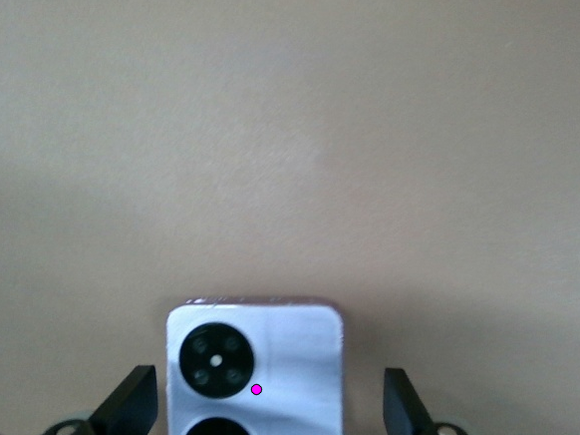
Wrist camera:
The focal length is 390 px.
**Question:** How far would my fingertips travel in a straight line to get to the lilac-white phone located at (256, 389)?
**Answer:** around 1.1cm

